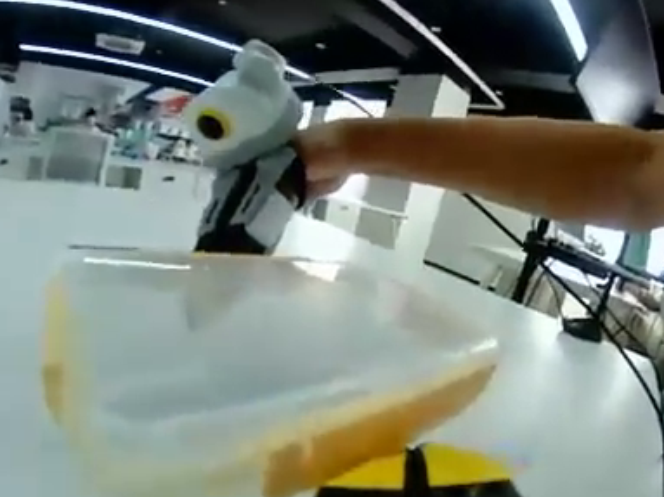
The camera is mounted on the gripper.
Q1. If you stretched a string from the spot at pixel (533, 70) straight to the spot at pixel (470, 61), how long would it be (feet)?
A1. roughly 2.5 ft

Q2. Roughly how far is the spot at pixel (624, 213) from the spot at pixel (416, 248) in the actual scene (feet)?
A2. roughly 15.3 ft

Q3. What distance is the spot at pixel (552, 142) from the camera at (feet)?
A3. roughly 0.8 ft

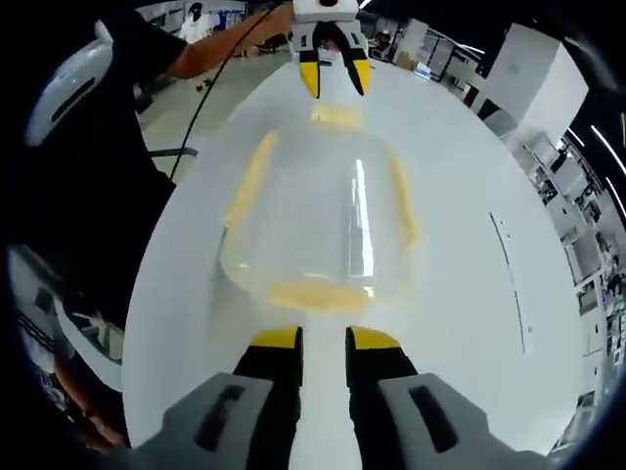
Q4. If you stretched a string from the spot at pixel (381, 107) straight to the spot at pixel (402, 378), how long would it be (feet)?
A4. roughly 2.1 ft

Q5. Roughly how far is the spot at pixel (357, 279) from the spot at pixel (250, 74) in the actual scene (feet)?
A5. roughly 13.0 ft

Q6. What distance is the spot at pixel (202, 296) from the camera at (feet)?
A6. roughly 0.6 ft

